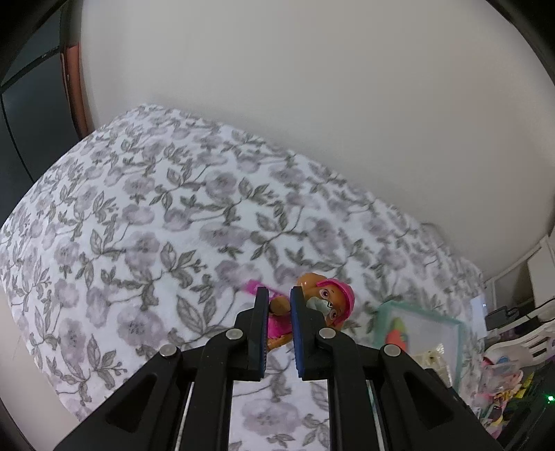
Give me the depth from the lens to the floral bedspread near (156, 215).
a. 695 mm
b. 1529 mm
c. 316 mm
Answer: c.
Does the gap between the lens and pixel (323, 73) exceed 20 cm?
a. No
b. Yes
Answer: b.
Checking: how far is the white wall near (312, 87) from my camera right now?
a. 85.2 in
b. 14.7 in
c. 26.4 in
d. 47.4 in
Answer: b.
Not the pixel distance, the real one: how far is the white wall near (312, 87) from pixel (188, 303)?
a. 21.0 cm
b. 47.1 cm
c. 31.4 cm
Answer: b.
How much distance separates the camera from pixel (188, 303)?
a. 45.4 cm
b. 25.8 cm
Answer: b.
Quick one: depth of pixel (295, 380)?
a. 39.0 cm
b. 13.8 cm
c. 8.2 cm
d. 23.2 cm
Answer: d.
